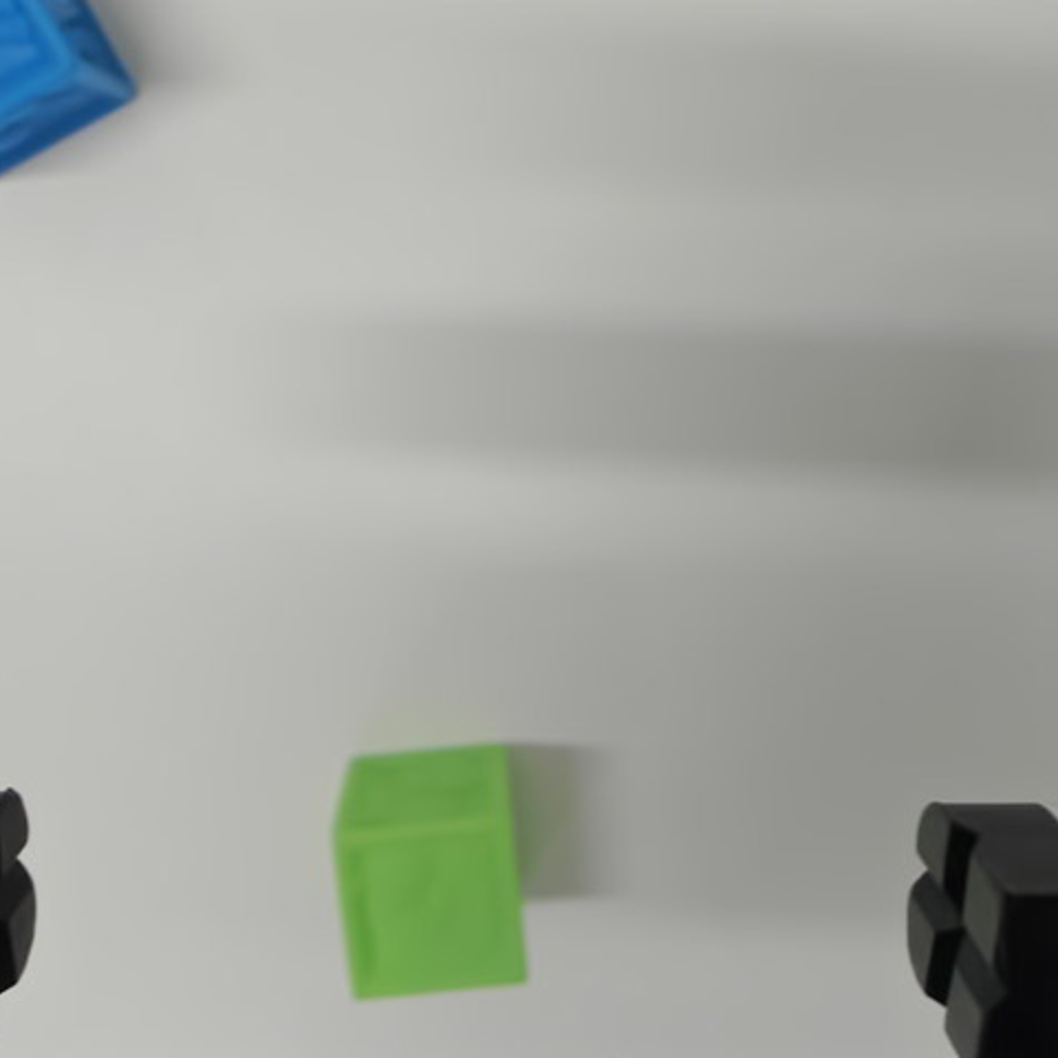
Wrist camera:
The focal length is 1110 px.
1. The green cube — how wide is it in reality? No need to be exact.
around 0.05 metres
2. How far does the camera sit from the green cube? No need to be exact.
around 0.33 metres
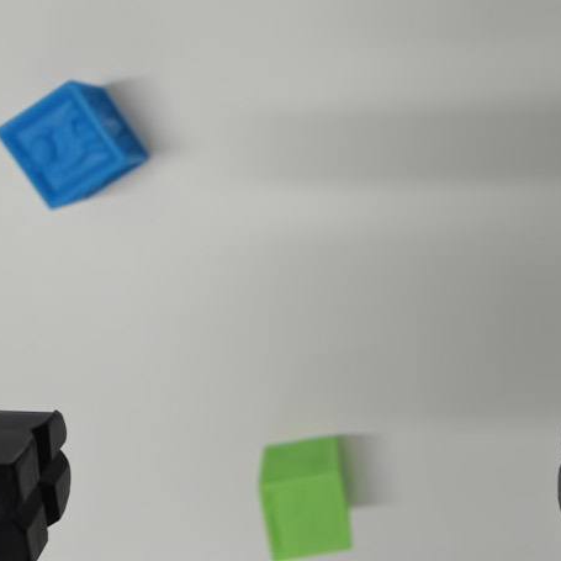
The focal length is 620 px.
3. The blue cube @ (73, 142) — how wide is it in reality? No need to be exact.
around 0.07 metres
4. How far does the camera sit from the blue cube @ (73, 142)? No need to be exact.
around 0.36 metres
